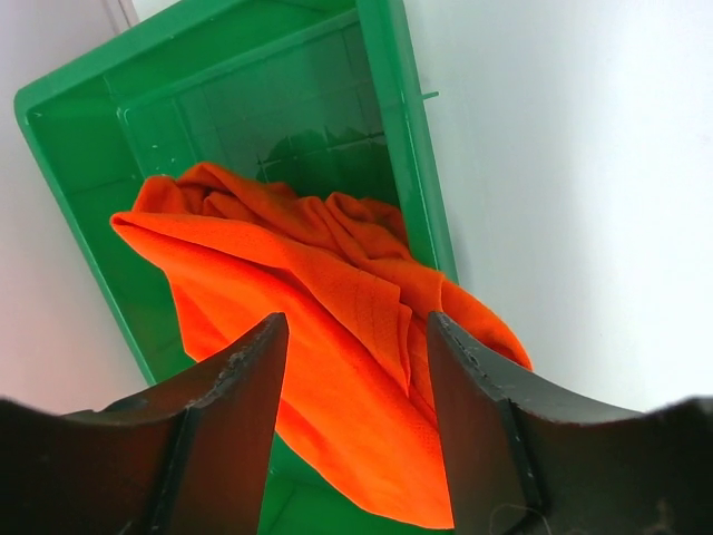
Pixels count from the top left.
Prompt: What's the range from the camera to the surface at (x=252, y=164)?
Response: 27.4 cm

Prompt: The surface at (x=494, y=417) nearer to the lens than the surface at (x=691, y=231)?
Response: Yes

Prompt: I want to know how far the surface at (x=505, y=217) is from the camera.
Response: 22.1 cm

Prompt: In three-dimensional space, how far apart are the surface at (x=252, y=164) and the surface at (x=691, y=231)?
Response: 23.5 cm

